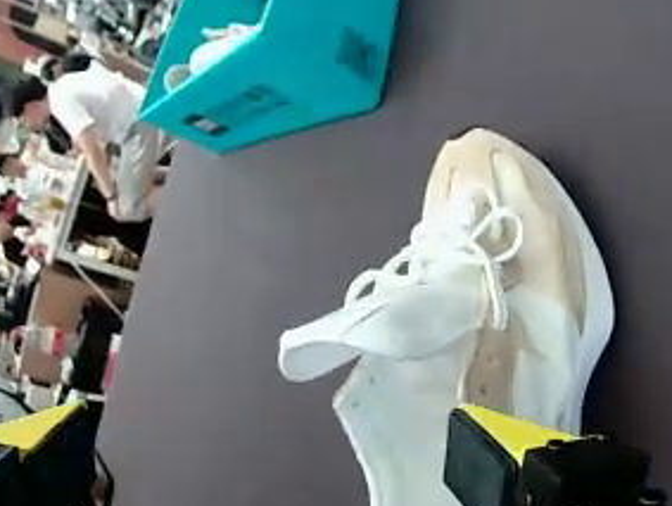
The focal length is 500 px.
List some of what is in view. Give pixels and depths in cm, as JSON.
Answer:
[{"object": "shoe", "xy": [464, 362], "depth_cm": 19.1}]

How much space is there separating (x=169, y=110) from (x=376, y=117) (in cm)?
28.5

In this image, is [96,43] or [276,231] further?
[96,43]

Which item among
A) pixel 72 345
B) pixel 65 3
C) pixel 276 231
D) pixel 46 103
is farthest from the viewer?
pixel 65 3

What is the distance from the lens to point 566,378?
0.216 m

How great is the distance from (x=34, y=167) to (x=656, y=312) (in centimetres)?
288.1

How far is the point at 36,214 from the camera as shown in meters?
2.388

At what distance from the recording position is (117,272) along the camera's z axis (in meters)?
2.478

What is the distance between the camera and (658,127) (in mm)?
249

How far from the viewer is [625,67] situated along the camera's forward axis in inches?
10.73

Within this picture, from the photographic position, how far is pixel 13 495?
0.219ft

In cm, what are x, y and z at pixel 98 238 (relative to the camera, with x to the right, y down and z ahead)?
(-128.9, -7.0, 251.0)

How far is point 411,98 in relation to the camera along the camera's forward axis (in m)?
0.433

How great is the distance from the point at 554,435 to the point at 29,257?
309.4 centimetres

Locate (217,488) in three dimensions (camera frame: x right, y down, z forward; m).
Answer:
(-0.123, 0.259, 0.494)

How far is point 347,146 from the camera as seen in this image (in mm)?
489

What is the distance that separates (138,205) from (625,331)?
7.949ft

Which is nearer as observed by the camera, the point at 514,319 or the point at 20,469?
the point at 20,469
